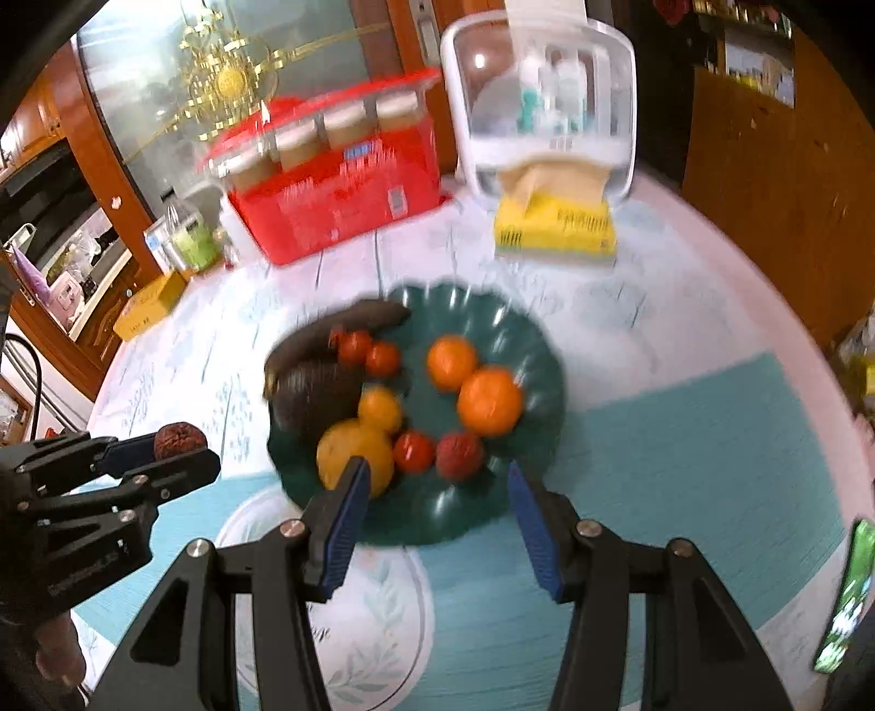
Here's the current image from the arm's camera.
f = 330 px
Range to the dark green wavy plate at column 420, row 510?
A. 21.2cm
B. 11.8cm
A
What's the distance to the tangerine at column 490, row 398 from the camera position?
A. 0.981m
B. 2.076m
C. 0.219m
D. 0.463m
C
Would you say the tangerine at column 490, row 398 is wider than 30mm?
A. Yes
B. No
A
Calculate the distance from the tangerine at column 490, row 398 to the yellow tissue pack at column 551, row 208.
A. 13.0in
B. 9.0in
B
